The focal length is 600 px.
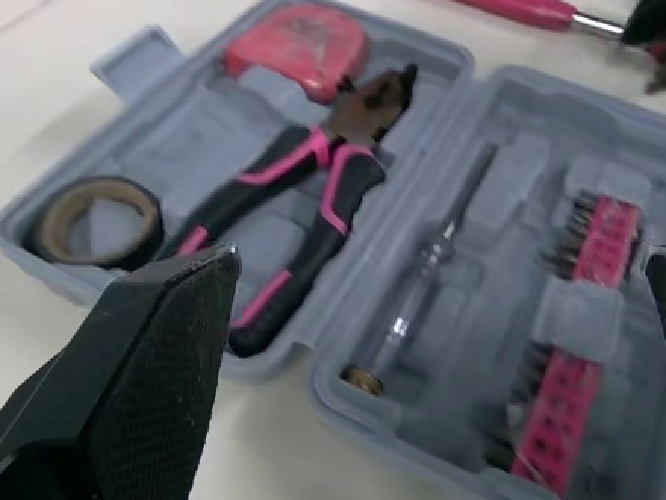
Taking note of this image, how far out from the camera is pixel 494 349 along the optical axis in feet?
0.667

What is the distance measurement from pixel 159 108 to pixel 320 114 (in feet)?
0.230

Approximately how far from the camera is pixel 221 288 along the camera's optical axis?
0.095m

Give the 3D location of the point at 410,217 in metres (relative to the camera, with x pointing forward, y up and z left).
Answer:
(0.229, 0.013, -0.030)

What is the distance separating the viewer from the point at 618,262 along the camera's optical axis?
0.218m

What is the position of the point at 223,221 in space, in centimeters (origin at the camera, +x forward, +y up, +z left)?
(23.2, 1.1, 4.1)

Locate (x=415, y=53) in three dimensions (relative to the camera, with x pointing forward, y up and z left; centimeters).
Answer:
(29.8, 10.0, -4.2)

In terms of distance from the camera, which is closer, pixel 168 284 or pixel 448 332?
pixel 168 284

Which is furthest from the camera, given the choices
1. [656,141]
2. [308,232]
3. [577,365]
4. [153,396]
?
[656,141]

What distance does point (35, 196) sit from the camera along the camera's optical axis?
0.234 metres

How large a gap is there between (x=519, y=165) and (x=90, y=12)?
0.247m

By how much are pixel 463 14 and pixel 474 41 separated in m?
0.028

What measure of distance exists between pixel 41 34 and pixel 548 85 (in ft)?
0.861

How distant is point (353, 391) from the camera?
0.615 feet

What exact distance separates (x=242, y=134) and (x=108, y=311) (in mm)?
200

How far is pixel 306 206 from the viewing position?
0.240 metres

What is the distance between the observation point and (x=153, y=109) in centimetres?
26.5

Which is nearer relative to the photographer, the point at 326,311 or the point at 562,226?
the point at 326,311

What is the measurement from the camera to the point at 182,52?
311mm

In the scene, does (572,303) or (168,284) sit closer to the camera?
(168,284)

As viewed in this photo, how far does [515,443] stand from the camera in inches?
7.10

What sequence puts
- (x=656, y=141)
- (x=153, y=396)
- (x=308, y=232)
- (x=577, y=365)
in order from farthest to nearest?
1. (x=656, y=141)
2. (x=308, y=232)
3. (x=577, y=365)
4. (x=153, y=396)

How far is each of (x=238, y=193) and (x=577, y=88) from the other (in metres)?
0.168
